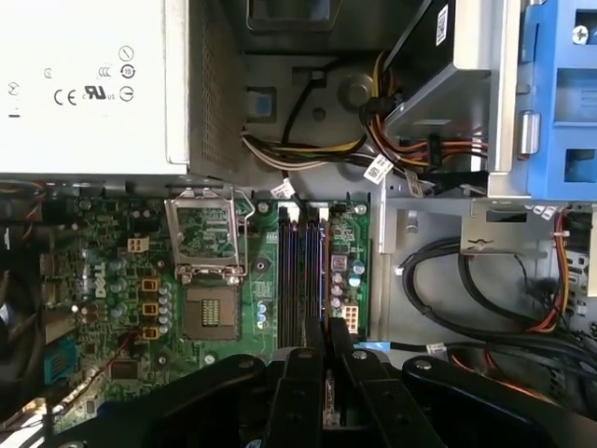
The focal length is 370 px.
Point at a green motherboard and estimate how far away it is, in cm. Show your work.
Position in the image: (152, 326)
Endpoints: (72, 314), (368, 305)
Size in pixels = √((368 - 72)² + (314 - 305)²) = 296 px
Real size ≈ 22.3 cm
Depth = focal length · real size / size in pixels = 370 · 22.3 / 296 = 27.9 cm
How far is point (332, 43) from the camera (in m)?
0.249
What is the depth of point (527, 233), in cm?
23.2
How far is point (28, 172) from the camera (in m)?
0.129
